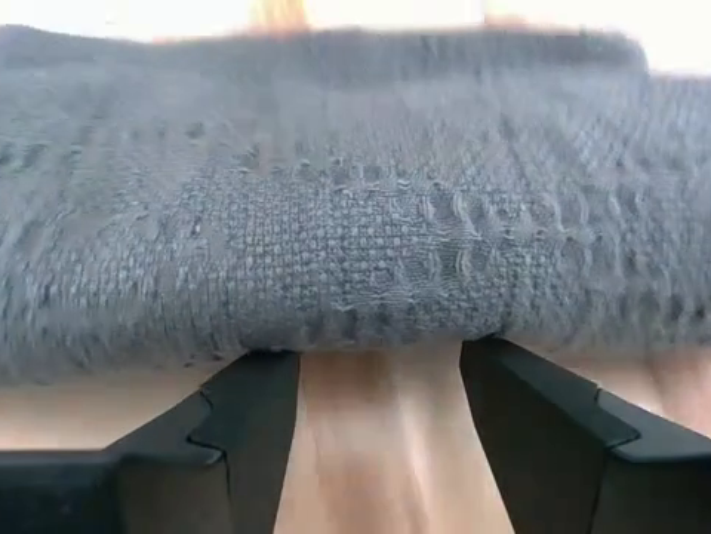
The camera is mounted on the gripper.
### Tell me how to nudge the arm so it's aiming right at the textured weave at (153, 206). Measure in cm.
5 cm left and 3 cm up.

